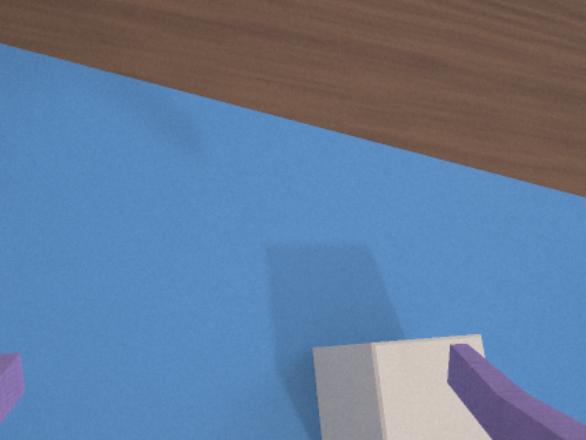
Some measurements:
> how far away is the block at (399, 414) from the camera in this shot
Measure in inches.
7.1 in
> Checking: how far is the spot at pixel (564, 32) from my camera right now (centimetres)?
34.3 cm
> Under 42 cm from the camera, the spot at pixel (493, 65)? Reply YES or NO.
YES
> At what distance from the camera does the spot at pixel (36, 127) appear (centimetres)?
20.0 cm
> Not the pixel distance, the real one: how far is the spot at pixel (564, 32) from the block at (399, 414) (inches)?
10.7 in
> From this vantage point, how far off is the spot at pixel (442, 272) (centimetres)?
26.0 cm
